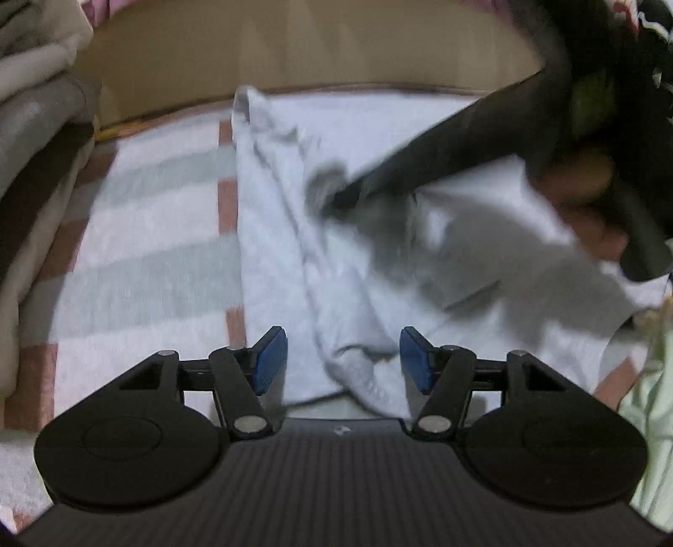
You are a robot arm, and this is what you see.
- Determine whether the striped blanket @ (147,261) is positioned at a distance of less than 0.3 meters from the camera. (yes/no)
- Yes.
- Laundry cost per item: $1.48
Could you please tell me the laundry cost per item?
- The laundry cost per item is $1.48.
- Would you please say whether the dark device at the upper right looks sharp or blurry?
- It looks blurry.
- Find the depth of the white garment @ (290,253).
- Approximately 0.198 meters.
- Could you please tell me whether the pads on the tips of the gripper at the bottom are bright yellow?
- No, they are blue.
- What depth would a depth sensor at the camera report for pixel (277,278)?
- Approximately 0.188 meters.
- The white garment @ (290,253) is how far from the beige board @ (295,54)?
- Approximately 0.337 meters.
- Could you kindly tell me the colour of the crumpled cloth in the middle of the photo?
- The crumpled cloth in the middle is a pale greyish white.
